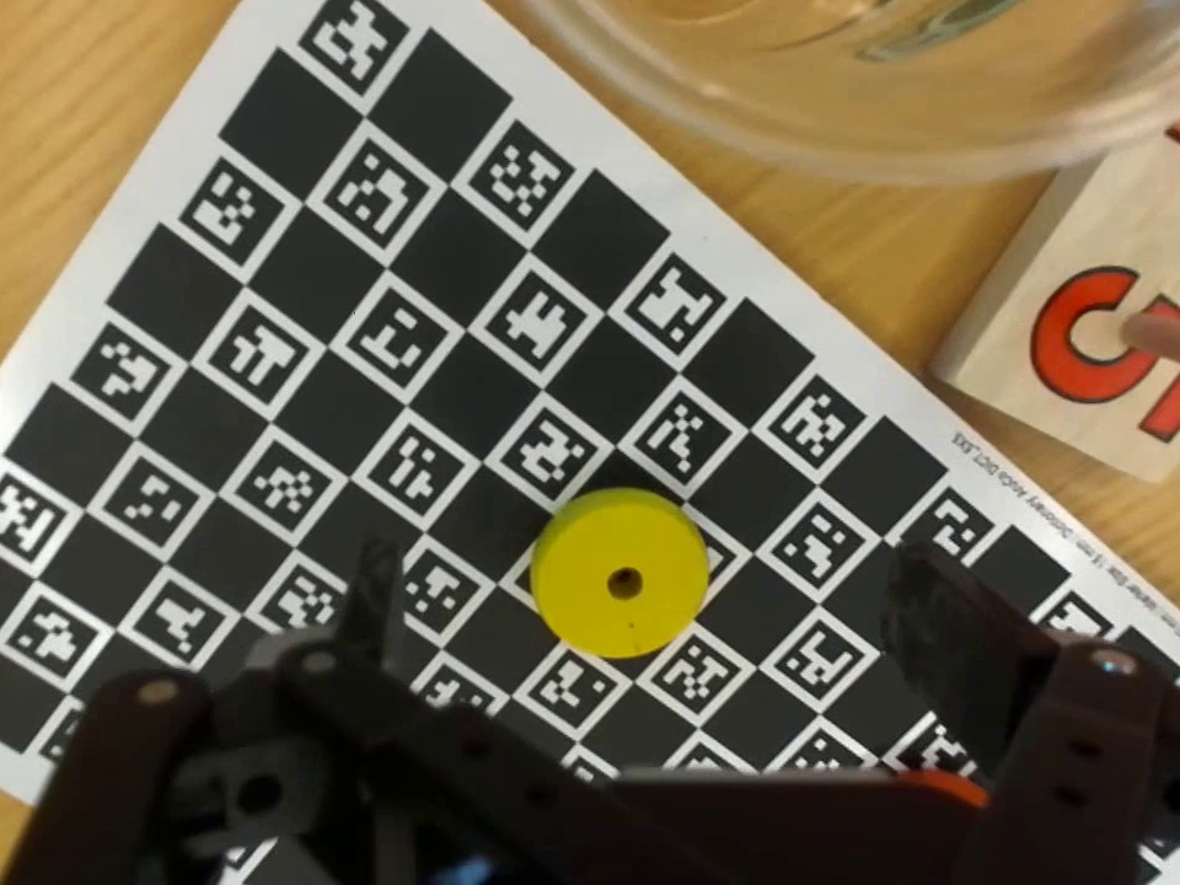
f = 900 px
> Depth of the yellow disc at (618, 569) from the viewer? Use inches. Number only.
7.5
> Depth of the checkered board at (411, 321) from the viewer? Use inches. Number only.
7.1
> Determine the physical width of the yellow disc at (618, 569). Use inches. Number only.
1.5
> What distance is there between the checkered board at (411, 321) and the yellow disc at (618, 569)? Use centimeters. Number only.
6.8
